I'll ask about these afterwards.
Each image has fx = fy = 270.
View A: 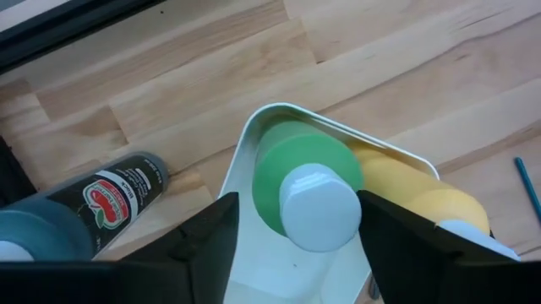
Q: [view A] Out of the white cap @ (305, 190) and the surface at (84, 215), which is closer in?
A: It looks like the white cap @ (305, 190) is nearer.
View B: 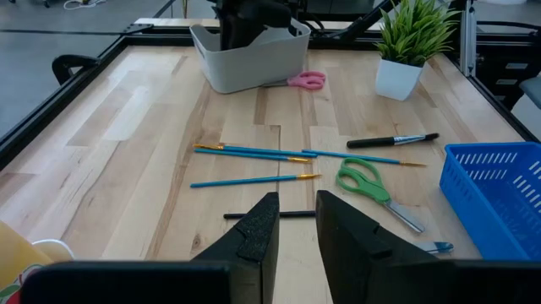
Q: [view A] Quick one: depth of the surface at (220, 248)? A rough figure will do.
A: Depth: 80 mm.
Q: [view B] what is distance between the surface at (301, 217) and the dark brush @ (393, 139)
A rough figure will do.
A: Somewhere around 187 mm.
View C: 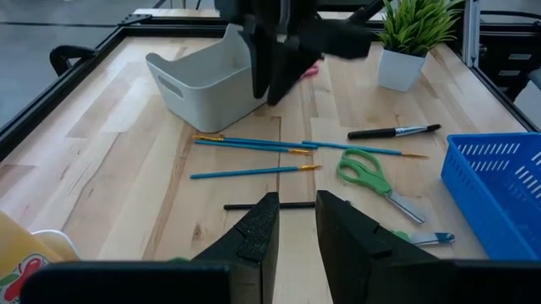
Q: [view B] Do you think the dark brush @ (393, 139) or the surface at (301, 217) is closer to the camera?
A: Should be the surface at (301, 217).
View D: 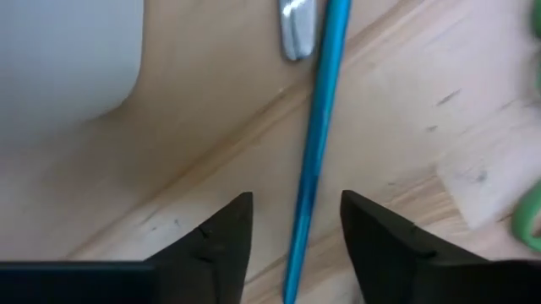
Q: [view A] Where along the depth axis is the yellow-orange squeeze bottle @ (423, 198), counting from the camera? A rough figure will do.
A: Close to 124 mm.
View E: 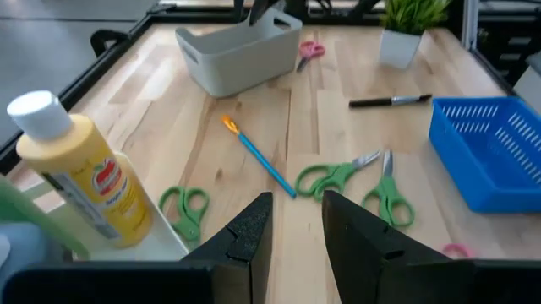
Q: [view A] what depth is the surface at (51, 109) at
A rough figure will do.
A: About 244 mm.
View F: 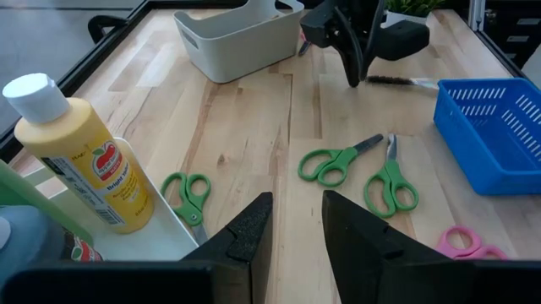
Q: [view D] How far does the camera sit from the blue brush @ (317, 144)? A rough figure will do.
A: 103 mm or so.
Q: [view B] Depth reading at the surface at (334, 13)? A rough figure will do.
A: 1077 mm from the camera.
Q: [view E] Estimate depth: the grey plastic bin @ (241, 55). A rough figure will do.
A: Depth: 419 mm.
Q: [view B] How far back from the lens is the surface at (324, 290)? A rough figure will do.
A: Approximately 251 mm.
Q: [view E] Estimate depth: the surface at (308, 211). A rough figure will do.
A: 307 mm from the camera.
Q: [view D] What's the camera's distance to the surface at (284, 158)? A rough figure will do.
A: Close to 110 mm.
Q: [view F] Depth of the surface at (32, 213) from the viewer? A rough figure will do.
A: The camera is 157 mm from the surface at (32, 213).
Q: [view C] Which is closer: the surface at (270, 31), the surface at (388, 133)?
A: The surface at (270, 31), it seems.
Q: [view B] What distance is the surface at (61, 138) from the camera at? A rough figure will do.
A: Depth: 399 mm.
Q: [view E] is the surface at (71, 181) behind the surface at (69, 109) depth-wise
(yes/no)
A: no
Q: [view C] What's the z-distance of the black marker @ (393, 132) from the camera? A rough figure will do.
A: 386 mm or so.
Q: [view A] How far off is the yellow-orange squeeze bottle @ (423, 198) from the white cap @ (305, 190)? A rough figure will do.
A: The distance is about 68 mm.
